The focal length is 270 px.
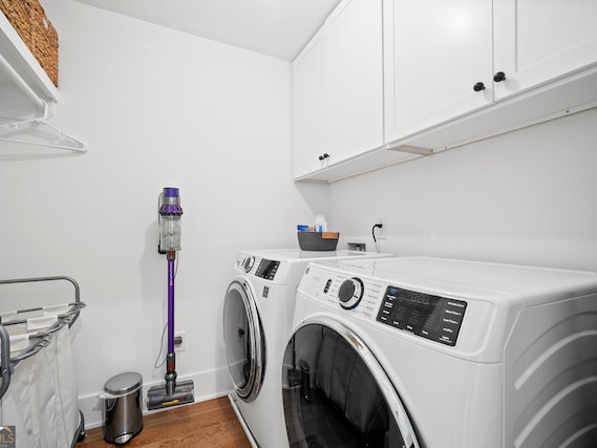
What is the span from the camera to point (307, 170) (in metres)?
1.91

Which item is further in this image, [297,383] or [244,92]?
[244,92]

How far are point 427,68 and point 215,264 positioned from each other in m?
1.58

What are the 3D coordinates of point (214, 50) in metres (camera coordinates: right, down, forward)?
(-0.59, -1.22, 1.90)

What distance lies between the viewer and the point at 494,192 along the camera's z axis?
46.4 inches

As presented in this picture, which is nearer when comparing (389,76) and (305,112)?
(389,76)

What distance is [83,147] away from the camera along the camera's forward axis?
1.52 meters

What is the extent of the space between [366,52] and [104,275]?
1879mm

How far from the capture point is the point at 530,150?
1.08 meters

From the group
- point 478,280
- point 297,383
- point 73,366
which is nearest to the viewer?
point 478,280

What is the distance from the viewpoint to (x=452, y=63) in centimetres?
100

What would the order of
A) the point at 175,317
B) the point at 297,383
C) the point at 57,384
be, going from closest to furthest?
the point at 297,383 → the point at 57,384 → the point at 175,317

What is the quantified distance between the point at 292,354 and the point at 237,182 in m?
1.31

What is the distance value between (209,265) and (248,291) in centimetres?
63

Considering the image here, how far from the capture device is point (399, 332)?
2.02 ft

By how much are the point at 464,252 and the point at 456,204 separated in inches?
8.8

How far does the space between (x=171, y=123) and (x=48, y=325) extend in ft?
4.22

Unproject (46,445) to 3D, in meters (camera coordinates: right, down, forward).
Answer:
(-0.95, 0.83, 0.98)

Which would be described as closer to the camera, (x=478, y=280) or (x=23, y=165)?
(x=478, y=280)

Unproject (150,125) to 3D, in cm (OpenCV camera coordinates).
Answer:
(-94, -63, 170)

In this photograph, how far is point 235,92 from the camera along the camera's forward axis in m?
1.97

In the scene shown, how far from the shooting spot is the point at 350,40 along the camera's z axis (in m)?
1.47

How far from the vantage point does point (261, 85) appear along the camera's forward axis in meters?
2.06
